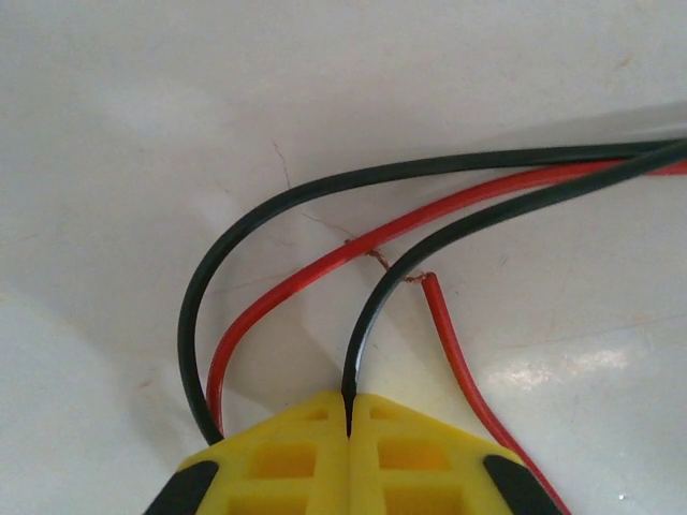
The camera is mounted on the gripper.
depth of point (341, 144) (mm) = 80
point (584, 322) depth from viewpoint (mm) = 86
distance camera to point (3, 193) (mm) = 85
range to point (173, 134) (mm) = 81
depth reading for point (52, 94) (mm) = 80
